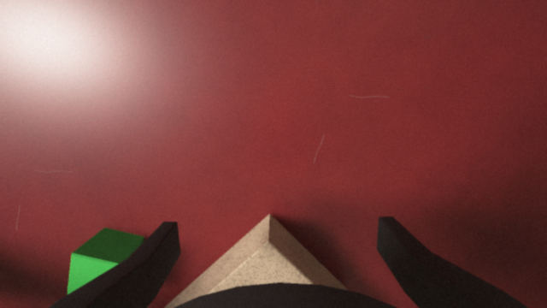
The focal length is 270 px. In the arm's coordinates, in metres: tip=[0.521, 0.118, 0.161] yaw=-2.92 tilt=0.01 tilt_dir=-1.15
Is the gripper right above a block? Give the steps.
Block: pixel (101, 255)
Going straight down, the gripper lands at: (276, 183)
Offset right in the image ≈ -0.120 m
Offset up in the image ≈ -0.038 m
Image right, in the arm's axes = (cos(yaw), sin(yaw)) = (cos(-2.92), sin(-2.92)) = (-0.976, -0.220)
Image up, in the arm's axes = (-sin(yaw), cos(yaw)) = (0.220, -0.976)
Move = offset right × image right + offset up × image up = -0.120 × (-0.976, -0.220) + (-0.038) × (0.220, -0.976) = (0.109, 0.063) m
Target = tip + move = (0.521, 0.118) + (0.109, 0.063) = (0.630, 0.181) m
Distance to move = √(0.109² + 0.063²) = 0.126 m
Lined up (within 0.02 m)? 0.126 ≥ 0.02, so no
